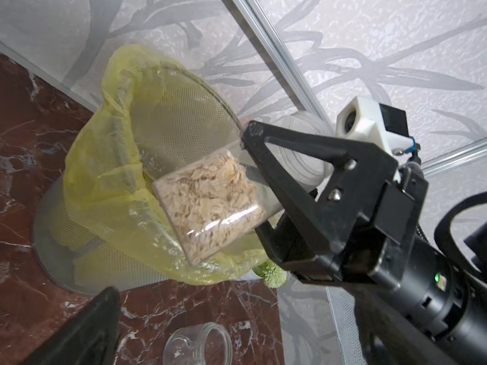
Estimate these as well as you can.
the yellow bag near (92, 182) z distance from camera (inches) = 7.5
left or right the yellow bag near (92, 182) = left
